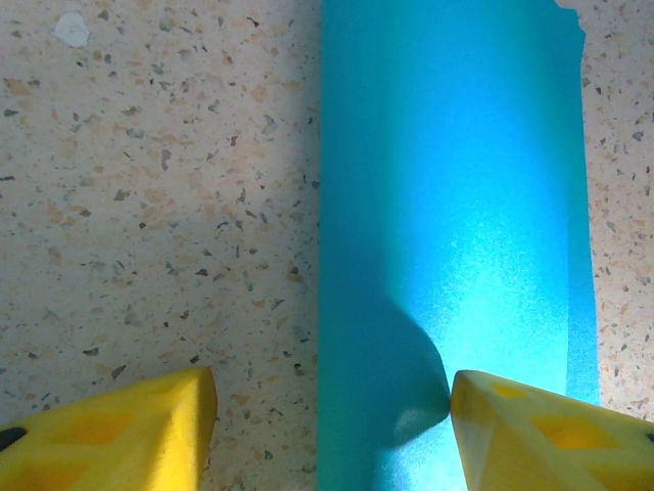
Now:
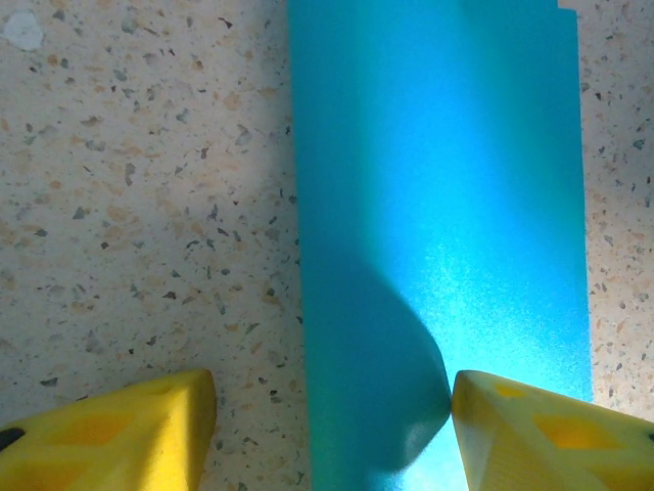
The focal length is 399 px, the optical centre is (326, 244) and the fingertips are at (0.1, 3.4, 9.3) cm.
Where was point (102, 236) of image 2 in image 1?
[140, 217]
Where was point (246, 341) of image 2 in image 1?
[272, 316]
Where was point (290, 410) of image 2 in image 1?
[313, 383]
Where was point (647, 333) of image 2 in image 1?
[650, 316]
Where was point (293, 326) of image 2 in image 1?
[316, 303]
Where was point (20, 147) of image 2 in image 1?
[68, 135]
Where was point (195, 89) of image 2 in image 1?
[225, 82]
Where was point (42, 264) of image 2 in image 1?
[86, 242]
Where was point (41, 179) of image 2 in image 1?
[86, 164]
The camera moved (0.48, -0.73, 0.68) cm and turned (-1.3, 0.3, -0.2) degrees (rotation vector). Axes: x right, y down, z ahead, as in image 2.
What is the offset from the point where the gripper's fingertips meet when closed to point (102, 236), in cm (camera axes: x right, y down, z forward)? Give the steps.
Same point in image 1: (140, 217)
Lens distortion: small
Corrected for the turn = (140, 217) rotated by (1.3, -0.3, 0.2) degrees = (137, 207)
Parallax in x = 137 - 102 = 35 px
Pixels from centre = 137 - 326 = -189 px
Depth = (focal length * move right - pixels from centre * move ahead) / parallax = (399 * 0.48 - (-189) * 0.68) / 35 = (191.52 - (-128.52)) / 35 = 320.04 / 35 = 9.1 cm
Right of the camera = (x - centre x) * depth / focal length = (102 - 326) * 9.1 / 399 = -5.1 cm
Down from the camera = (y - centre y) * depth / focal length = (236 - 244) * 9.1 / 399 = -0.2 cm
From the fingertips = (right, down, depth) - fingertips = (-5.1, -0.2, 9.1) - (0.1, 3.4, 9.3) = (-5.2, -3.6, -0.2) cm
Is that point where the fingertips would close? no
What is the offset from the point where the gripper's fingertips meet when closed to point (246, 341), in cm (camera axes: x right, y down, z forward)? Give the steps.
Same point in image 1: (272, 316)
Lens distortion: small
Corrected for the turn = (272, 316) rotated by (1.3, -0.3, 0.2) degrees = (270, 307)
Parallax in y = 307 - 341 = -34 px
Pixels from centre = 307 - 244 = 63 px
Depth = (focal length * move down - pixels from centre * move ahead) / parallax = (399 * (-0.73) - 63 * 0.68) / (-34) = (-291.27 - 42.84) / (-34) = -334.11 / (-34) = 9.8 cm
Right of the camera = (x - centre x) * depth / focal length = (246 - 326) * 9.8 / 399 = -2.0 cm
Down from the camera = (y - centre y) * depth / focal length = (341 - 244) * 9.8 / 399 = 2.4 cm
From the fingertips = (right, down, depth) - fingertips = (-2.0, 2.4, 9.8) - (0.1, 3.4, 9.3) = (-2.1, -1.0, 0.5) cm
Is that point where the fingertips would close? maybe
